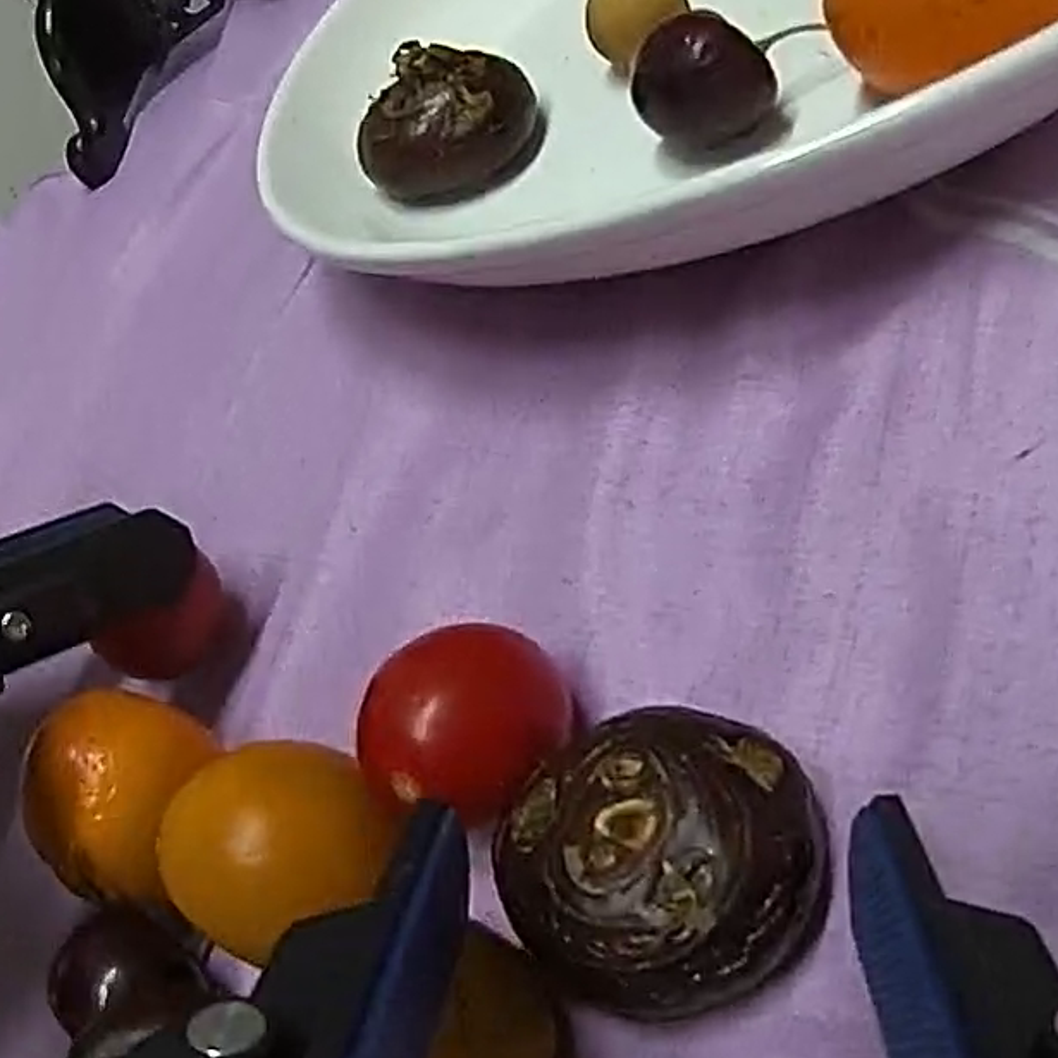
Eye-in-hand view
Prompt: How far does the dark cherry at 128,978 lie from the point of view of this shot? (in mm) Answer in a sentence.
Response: From the lens, the dark cherry at 128,978 is about 143 mm away.

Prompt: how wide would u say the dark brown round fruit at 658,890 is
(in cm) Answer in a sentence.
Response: From the image, the width of the dark brown round fruit at 658,890 is estimated at 4.1 cm.

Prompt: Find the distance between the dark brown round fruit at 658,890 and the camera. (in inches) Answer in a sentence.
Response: The dark brown round fruit at 658,890 sits 4.6 in from the camera.

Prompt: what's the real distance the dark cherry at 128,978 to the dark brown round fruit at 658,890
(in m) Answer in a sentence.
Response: The distance separating the dark cherry at 128,978 and the dark brown round fruit at 658,890 is roughly 0.093 m.

